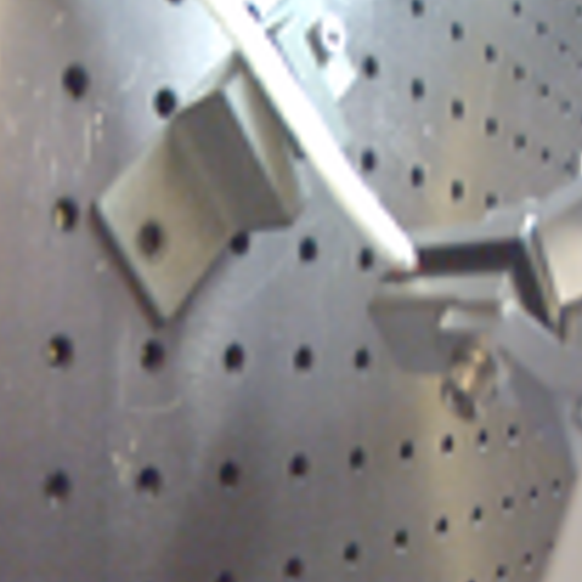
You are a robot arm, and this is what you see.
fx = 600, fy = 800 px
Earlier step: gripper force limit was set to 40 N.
So how far away from us is the spot at pixel (x=330, y=25) in this picture in millimeters? A rough figure will do.
172 mm.
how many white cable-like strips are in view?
One.
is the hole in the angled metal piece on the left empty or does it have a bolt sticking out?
Empty, no bolt sticking out.
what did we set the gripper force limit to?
40 N.
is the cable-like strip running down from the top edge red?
No, it's white.
What is the depth value of the grey bracket at pixel (x=189, y=183) in millimeters? A rough figure will do.
149 mm.
